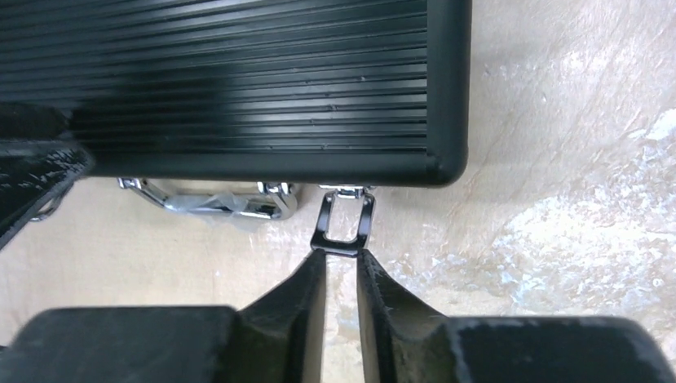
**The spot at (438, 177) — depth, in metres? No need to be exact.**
0.13 m

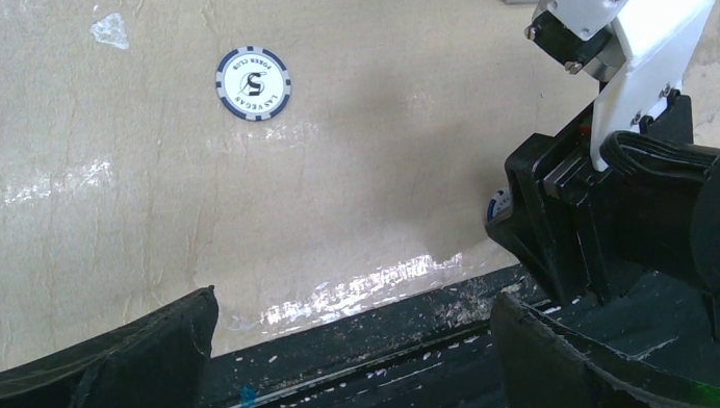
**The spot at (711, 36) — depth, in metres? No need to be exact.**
0.36 m

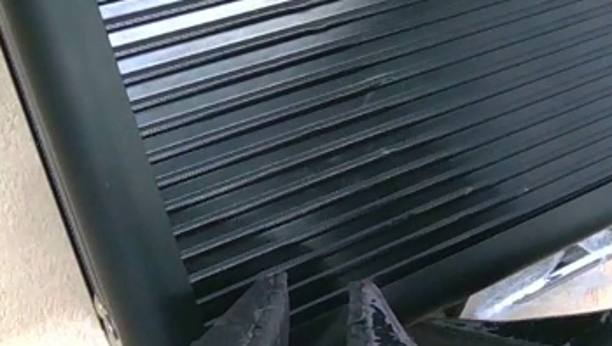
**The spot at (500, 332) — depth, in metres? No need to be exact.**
0.20 m

